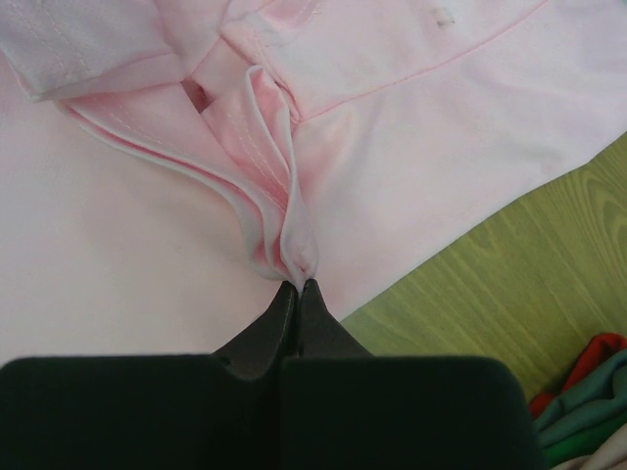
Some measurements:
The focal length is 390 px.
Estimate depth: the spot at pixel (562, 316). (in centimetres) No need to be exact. approx. 25 cm
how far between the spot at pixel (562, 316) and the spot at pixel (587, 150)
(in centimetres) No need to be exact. approx. 11 cm
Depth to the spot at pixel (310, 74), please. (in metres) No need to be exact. approx. 0.18 m
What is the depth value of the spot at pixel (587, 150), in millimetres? approx. 220 mm
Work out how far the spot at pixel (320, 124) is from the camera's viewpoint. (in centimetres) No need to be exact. approx. 18 cm
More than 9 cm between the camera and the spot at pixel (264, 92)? yes
